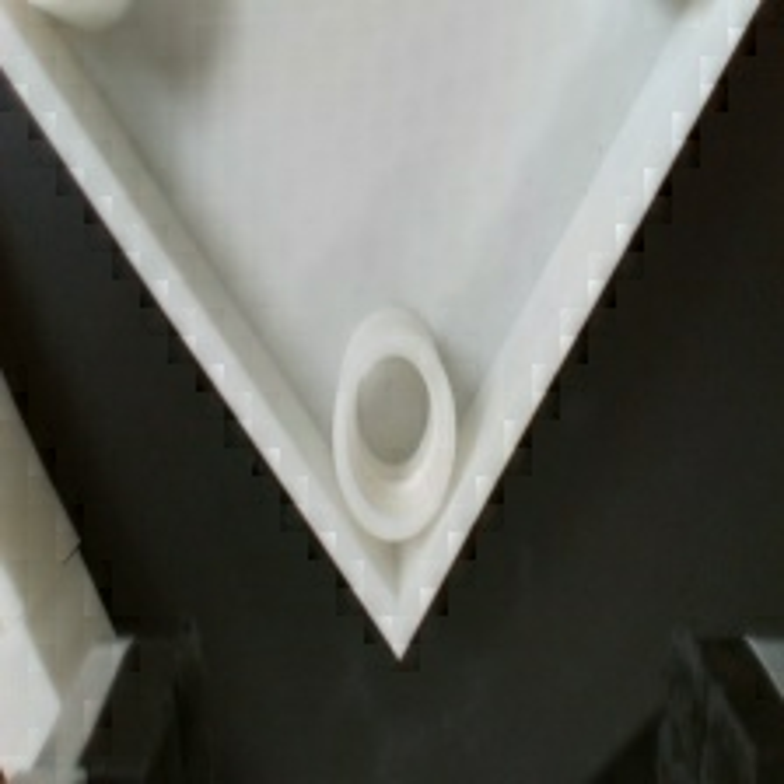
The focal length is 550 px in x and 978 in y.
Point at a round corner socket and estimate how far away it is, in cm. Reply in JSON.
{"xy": [397, 502], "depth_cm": 15.9}
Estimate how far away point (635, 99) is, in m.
0.17
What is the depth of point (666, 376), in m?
0.18
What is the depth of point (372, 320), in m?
0.17
